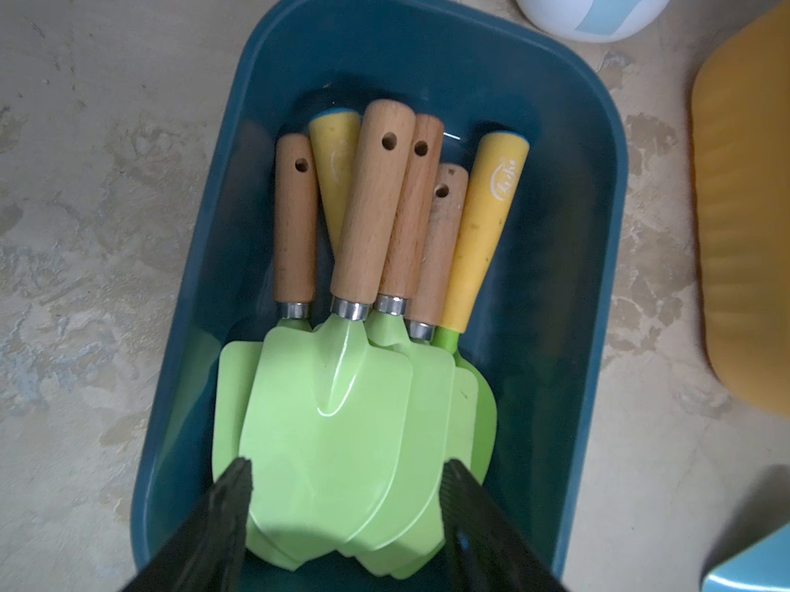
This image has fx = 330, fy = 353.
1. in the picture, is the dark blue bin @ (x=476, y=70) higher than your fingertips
Yes.
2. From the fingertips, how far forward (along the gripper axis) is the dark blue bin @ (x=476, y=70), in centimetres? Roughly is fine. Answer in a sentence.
Looking down the gripper's axis, the fingertips are behind the dark blue bin @ (x=476, y=70) by 12 cm.
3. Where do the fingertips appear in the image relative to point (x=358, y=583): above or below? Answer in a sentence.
In the image, the fingertips are above point (x=358, y=583).
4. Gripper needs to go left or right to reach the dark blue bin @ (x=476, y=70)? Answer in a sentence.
To bring the tool in line with the dark blue bin @ (x=476, y=70), nudge it right.
